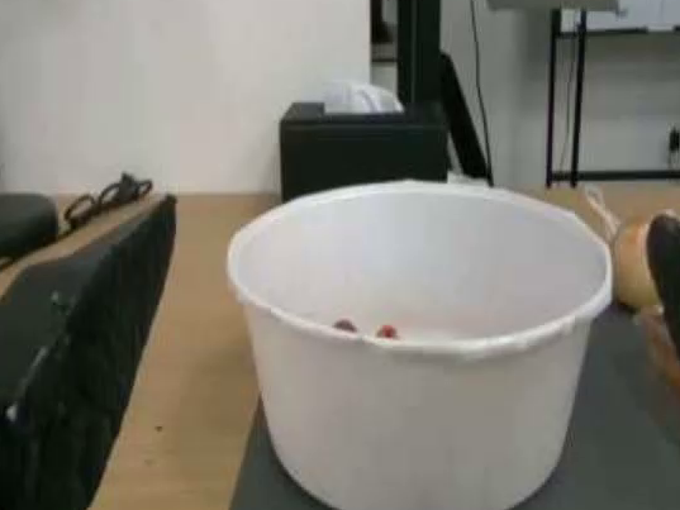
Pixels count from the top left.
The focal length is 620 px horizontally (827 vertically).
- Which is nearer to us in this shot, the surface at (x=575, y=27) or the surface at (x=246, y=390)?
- The surface at (x=575, y=27) and the surface at (x=246, y=390) differ in depth, and the closer of them is the surface at (x=246, y=390).
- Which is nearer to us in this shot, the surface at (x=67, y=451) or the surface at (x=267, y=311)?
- The surface at (x=67, y=451) and the surface at (x=267, y=311) differ in depth, and the closer of them is the surface at (x=67, y=451).
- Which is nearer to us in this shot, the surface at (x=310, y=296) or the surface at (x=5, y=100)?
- The surface at (x=310, y=296) and the surface at (x=5, y=100) differ in depth, and the closer of them is the surface at (x=310, y=296).
